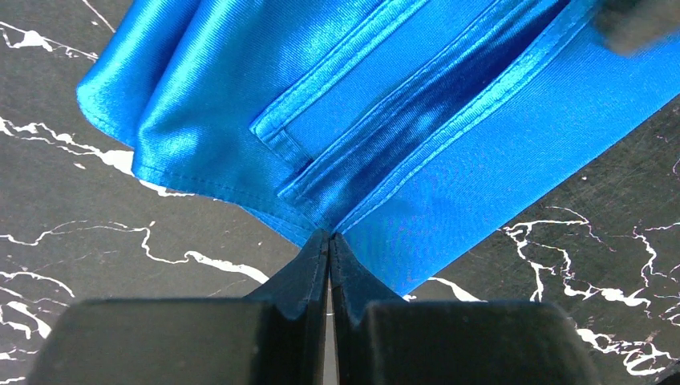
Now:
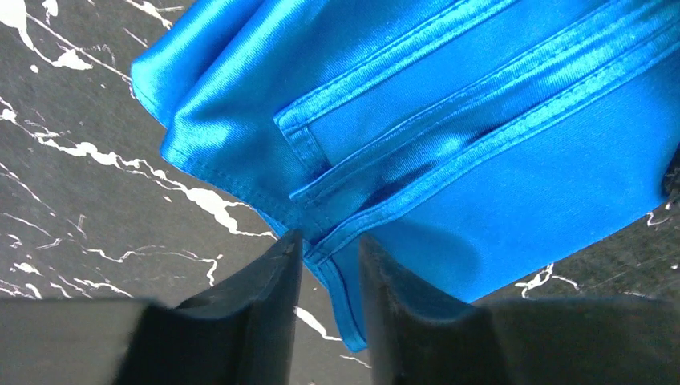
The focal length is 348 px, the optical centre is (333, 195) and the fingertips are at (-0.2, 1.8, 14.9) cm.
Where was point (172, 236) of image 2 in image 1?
[94, 207]
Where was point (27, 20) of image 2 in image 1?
out of view
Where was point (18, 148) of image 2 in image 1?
out of view
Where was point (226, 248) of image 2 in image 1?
[158, 213]
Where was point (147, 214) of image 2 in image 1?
[58, 186]
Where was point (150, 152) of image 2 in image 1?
[48, 113]
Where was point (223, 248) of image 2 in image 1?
[154, 213]
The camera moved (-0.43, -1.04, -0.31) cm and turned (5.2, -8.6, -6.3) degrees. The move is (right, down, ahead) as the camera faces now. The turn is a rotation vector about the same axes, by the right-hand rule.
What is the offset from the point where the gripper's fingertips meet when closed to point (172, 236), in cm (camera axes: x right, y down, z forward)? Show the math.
Match in image 1: (94, 207)
Lens distortion: small
Corrected for the turn = (94, 207) rotated by (-5.2, 8.6, 6.3) degrees = (162, 215)
Shift in y = 215 - 236 = -21 px
Pixels from centre = 215 - 195 = 20 px
Depth = (focal length * move down - pixels from centre * move ahead) / shift = (348 * (-1.04) - 20 * (-0.31)) / (-21) = (-361.92 - (-6.2)) / (-21) = -355.72 / (-21) = 16.9 cm
Right of the camera = (x - centre x) * depth / focal length = (172 - 333) * 16.9 / 348 = -7.8 cm
Down from the camera = (y - centre y) * depth / focal length = (236 - 195) * 16.9 / 348 = 2.0 cm
From the fingertips = (right, down, depth) - fingertips = (-7.8, 2.0, 16.9) - (-0.2, 1.8, 14.9) = (-7.6, 0.2, 2.0) cm
Between the fingers? no
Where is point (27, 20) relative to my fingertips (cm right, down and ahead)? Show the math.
Match in image 1: out of view, so can't triangulate
Depth by eye ~ 13.4 cm
Right of the camera ~ -12.0 cm
Down from the camera ~ -6.8 cm
From the fingertips = (right, down, depth) - fingertips = (-12.0, -6.8, 13.4) - (-0.2, 1.8, 14.9) = (-11.8, -8.6, -1.5) cm
Between the fingers? no
